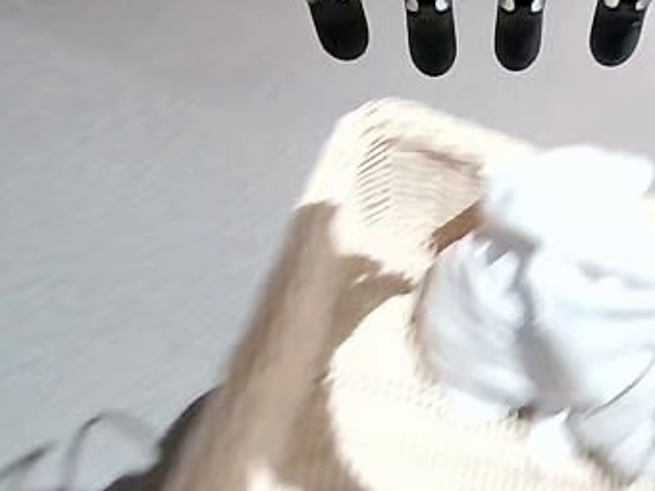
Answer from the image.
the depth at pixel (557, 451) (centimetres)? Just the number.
30.3
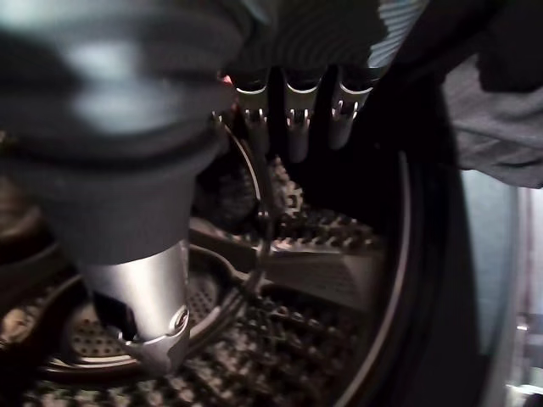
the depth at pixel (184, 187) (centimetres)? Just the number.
6.4
